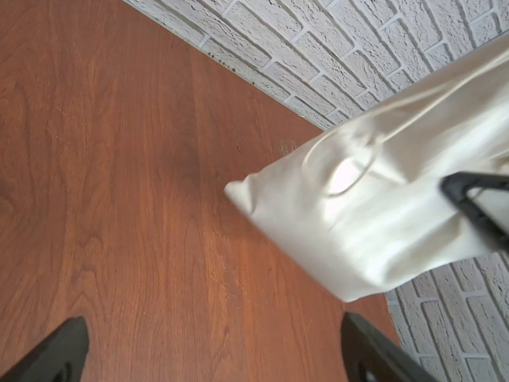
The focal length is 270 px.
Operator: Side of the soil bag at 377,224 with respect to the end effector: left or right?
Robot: Right, judging by the image.
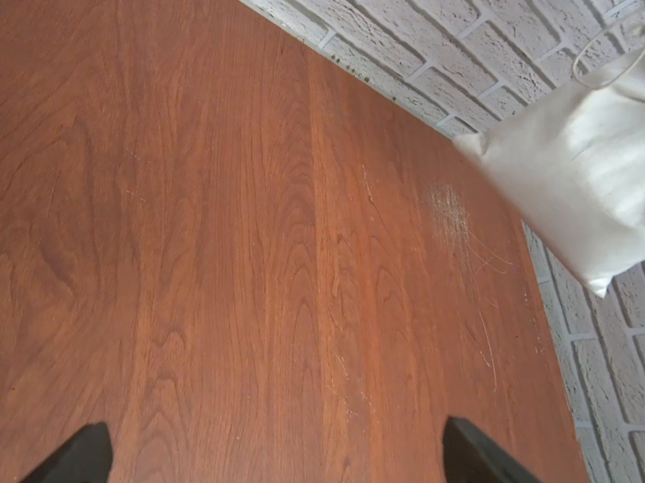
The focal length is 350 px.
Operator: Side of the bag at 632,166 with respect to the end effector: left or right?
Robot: Right, judging by the image.
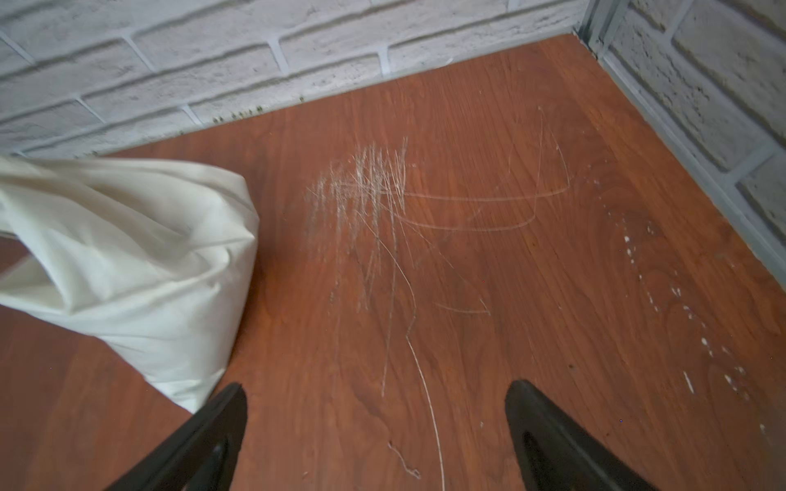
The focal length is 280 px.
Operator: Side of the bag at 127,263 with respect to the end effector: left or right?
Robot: Left, judging by the image.
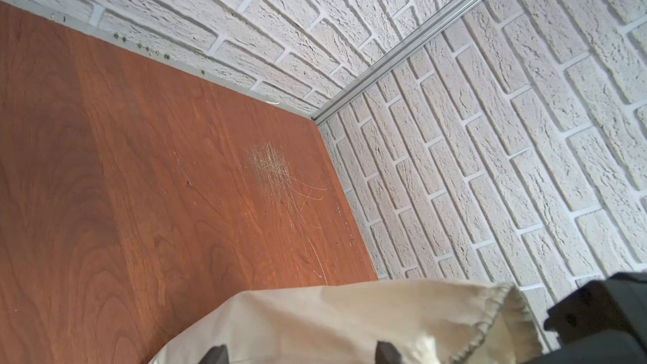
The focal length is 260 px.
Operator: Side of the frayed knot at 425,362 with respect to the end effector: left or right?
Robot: Right, judging by the image.
